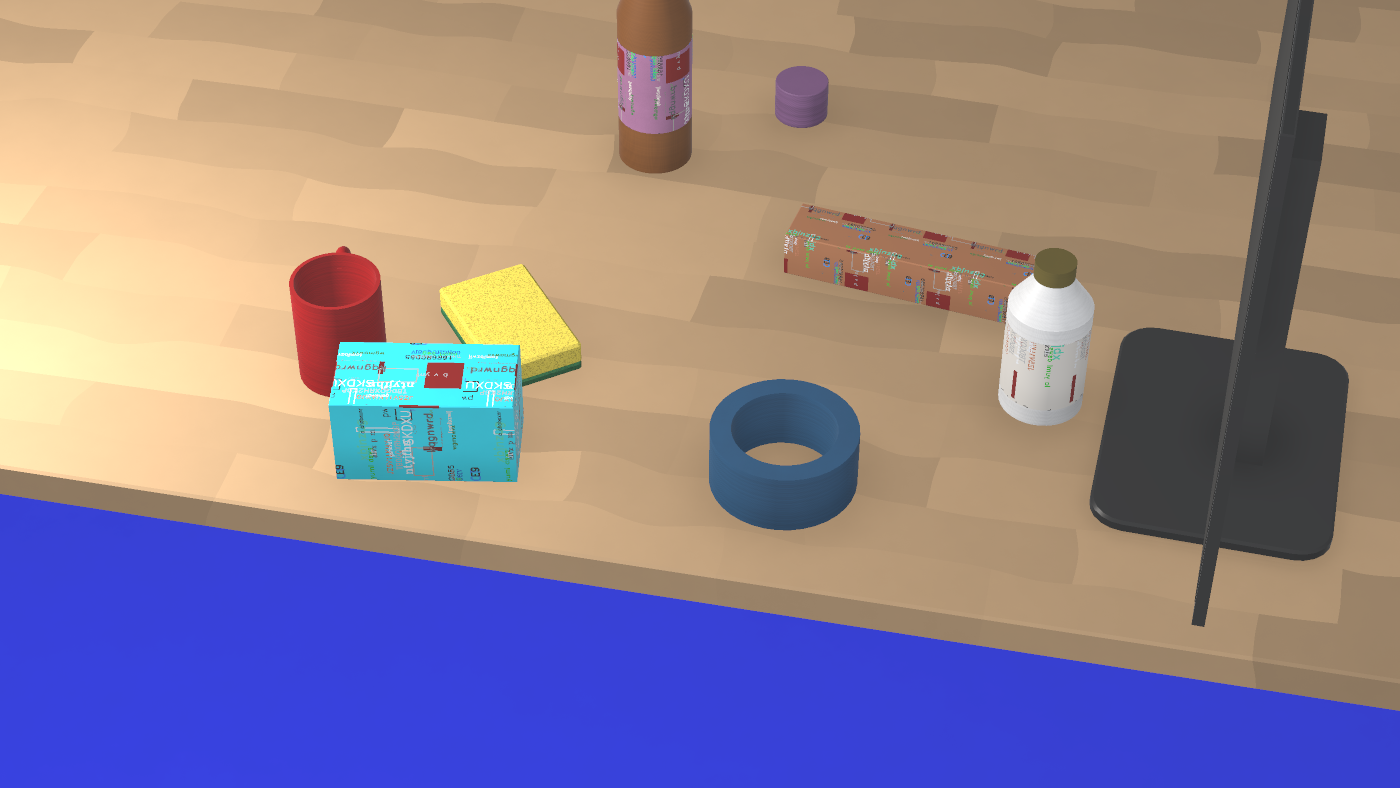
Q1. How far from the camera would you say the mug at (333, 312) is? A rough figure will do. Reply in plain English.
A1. Close to 1.9 m.

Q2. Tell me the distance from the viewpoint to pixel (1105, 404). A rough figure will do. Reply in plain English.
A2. 2.0 m from the camera.

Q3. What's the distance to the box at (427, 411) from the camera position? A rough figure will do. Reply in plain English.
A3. About 1.9 m.

